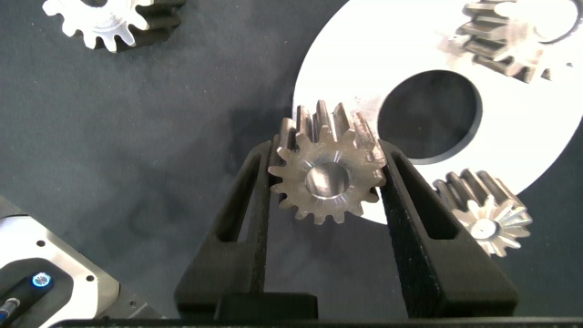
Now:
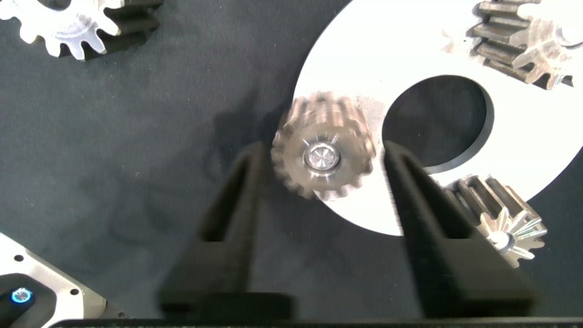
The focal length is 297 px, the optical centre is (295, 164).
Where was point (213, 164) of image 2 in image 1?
[225, 152]
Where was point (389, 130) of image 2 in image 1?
[384, 122]
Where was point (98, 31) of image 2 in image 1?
[130, 26]
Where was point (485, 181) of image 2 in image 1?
[476, 173]
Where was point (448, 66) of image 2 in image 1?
[438, 61]
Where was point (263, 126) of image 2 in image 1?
[272, 117]
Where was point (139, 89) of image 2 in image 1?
[161, 82]
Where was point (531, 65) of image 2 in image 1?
[510, 58]
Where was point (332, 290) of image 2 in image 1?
[333, 278]
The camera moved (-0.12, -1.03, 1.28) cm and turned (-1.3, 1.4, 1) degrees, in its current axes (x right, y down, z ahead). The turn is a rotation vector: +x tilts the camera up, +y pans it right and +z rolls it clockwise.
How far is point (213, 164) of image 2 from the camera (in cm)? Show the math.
Match in image 1: (225, 152)
Lens distortion: small
Corrected for the turn = (225, 152) rotated by (1.3, -1.4, -1) degrees = (217, 146)
Parallax in y = 146 - 164 = -18 px
Pixels from centre = 146 - 164 = -18 px
Depth = (focal length * move down - pixels from centre * move ahead) / parallax = (297 * (-1.03) - (-18) * 1.28) / (-18) = (-305.91 - (-23.04)) / (-18) = -282.87 / (-18) = 15.7 cm
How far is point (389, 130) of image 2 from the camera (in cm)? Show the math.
Match in image 1: (384, 122)
Lens distortion: small
Corrected for the turn = (384, 122) rotated by (1.3, -1.4, -1) degrees = (376, 114)
Parallax in y = 114 - 130 = -16 px
Pixels from centre = 114 - 164 = -50 px
Depth = (focal length * move down - pixels from centre * move ahead) / parallax = (297 * (-1.03) - (-50) * 1.28) / (-16) = (-305.91 - (-64)) / (-16) = -241.91 / (-16) = 15.1 cm
